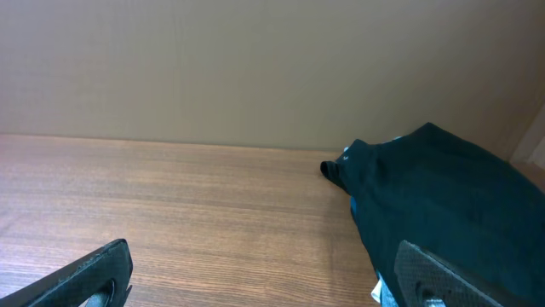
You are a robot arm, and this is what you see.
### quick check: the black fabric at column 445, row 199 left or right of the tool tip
right

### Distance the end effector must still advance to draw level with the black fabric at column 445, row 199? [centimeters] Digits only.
24.5

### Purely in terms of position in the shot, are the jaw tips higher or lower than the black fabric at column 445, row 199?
lower

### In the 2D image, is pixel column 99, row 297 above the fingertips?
no

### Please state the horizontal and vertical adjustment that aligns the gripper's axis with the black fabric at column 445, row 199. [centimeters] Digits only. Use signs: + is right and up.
23.9, -14.2

